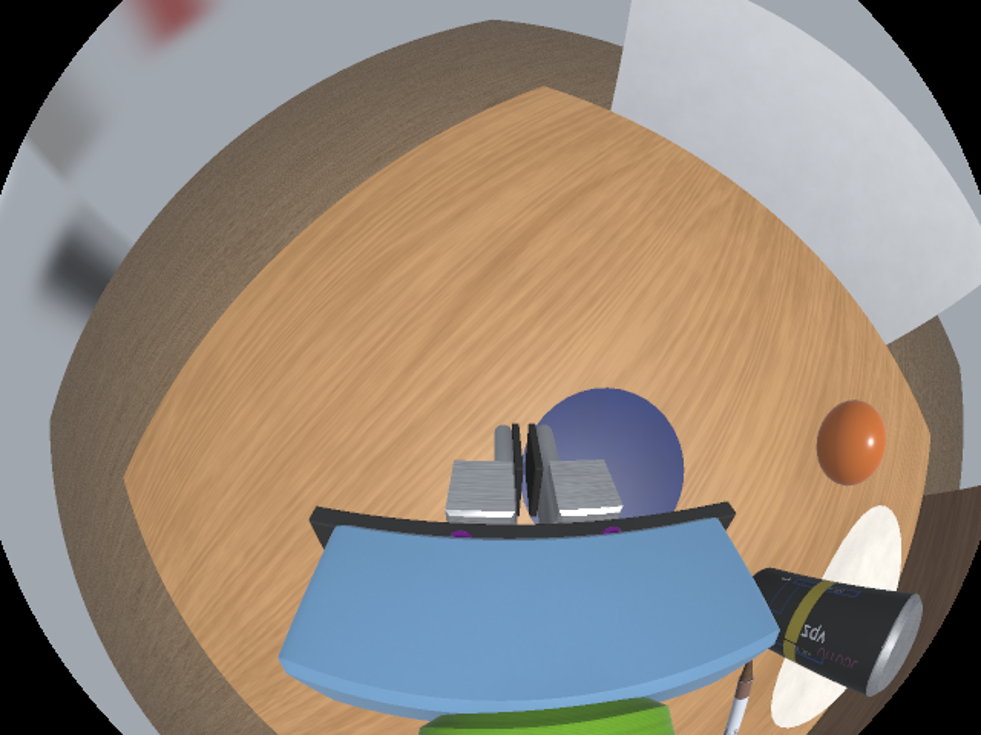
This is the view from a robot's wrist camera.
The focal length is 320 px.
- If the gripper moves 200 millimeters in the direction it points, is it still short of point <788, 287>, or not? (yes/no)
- No.
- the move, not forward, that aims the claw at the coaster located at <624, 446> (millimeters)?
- Right: 67 millimeters, down: 39 millimeters.
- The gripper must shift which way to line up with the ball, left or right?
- Right.
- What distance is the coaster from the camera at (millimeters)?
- 176 millimeters.
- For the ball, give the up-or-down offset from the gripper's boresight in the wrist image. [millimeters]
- Down: 24 millimeters.
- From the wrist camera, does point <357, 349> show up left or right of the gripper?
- Left.
